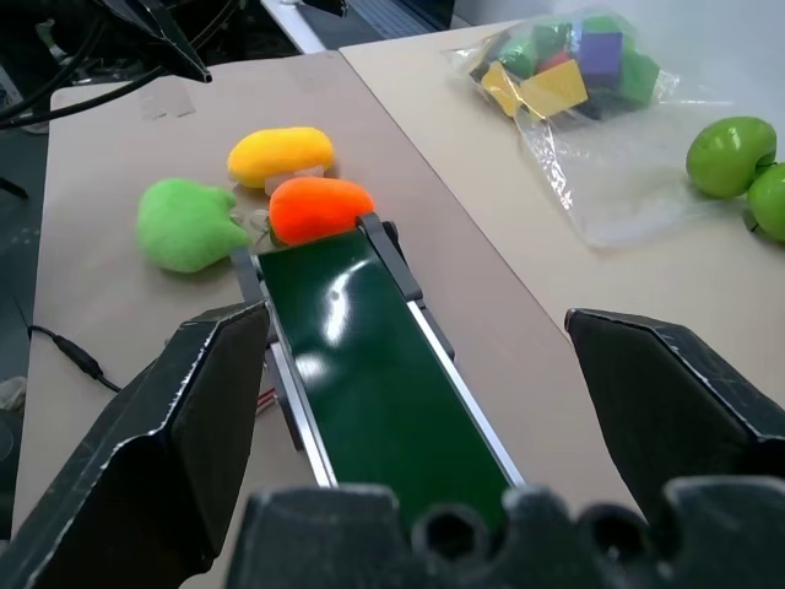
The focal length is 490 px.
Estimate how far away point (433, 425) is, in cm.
25.4
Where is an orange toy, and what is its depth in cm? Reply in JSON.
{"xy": [312, 209], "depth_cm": 41.3}
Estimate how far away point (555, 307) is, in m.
0.397
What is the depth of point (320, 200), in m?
0.418
